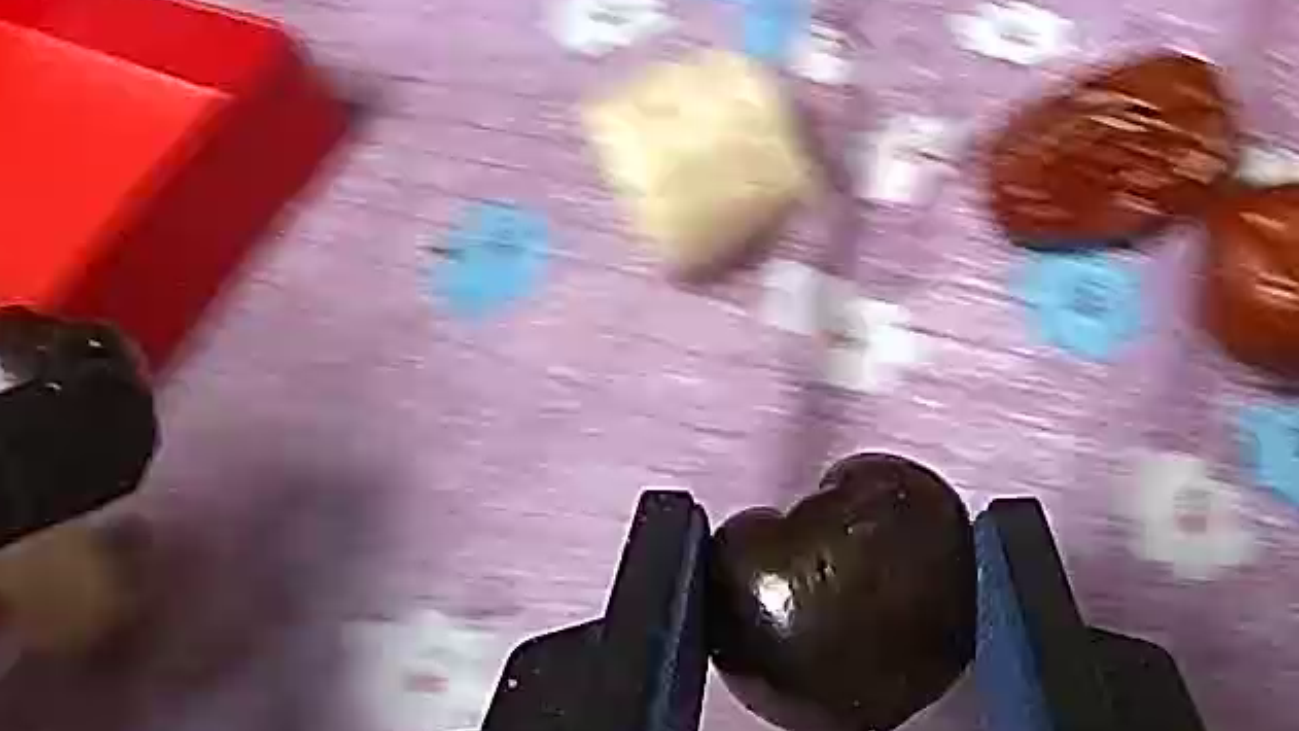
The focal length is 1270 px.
If the image were rotated 180 degrees, which side would the red box seen at (48,132) be on, left or right?
right
Pushing the red box seen at (48,132) rightward: does that bring it nearer the image centre?
yes
